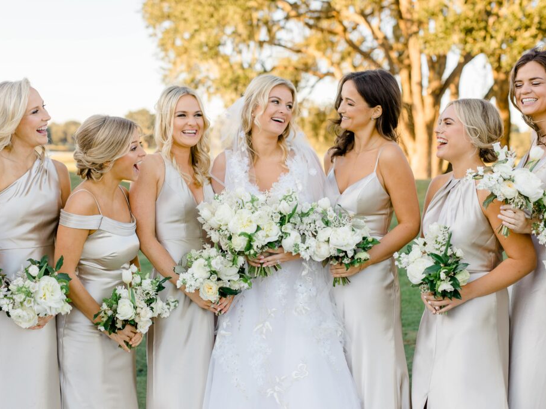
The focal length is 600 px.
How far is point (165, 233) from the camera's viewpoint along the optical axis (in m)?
4.68

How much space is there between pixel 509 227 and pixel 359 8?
1783 centimetres

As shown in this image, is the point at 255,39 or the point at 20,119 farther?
the point at 255,39

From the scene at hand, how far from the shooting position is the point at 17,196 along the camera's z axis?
14.2 feet

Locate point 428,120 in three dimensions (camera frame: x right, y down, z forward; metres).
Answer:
(5.68, -3.08, 21.70)

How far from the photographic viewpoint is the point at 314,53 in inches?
894

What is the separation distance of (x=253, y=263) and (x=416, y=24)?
58.9 feet

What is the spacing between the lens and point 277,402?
14.7 feet

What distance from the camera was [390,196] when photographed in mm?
4790

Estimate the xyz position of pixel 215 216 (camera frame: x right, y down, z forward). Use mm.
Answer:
(-416, 87, 4310)

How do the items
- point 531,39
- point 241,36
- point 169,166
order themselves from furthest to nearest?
point 241,36, point 531,39, point 169,166

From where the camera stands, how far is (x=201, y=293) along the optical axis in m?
4.31

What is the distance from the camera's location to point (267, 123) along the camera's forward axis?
503 cm

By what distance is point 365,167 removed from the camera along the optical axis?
489 cm

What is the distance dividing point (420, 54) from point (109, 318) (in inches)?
752

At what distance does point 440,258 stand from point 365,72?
190cm

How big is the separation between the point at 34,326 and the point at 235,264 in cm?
146

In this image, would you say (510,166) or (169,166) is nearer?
(510,166)

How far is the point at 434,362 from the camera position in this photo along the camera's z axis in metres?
4.34

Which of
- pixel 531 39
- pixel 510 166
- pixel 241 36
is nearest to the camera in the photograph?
pixel 510 166

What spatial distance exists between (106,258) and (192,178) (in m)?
0.97

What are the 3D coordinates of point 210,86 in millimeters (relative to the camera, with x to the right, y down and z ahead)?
(-2195, -4157, 20977)

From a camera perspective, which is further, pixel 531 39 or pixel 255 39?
pixel 255 39
